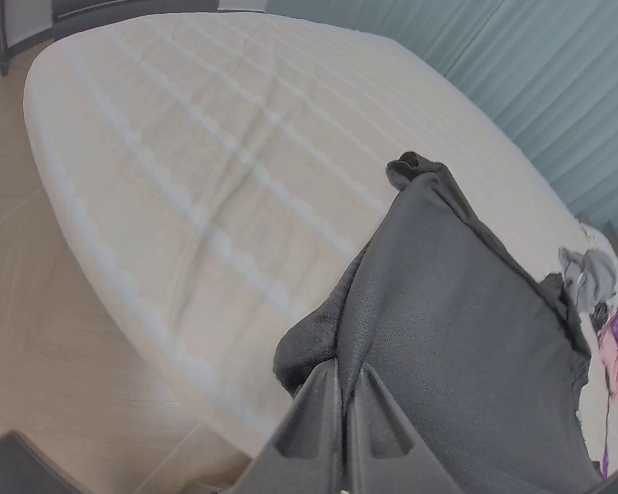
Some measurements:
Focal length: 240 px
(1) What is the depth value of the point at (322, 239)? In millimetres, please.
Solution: 211
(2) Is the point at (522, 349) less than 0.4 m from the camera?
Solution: yes
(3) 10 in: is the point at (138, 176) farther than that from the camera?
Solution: no
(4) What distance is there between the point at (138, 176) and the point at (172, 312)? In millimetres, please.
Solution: 120
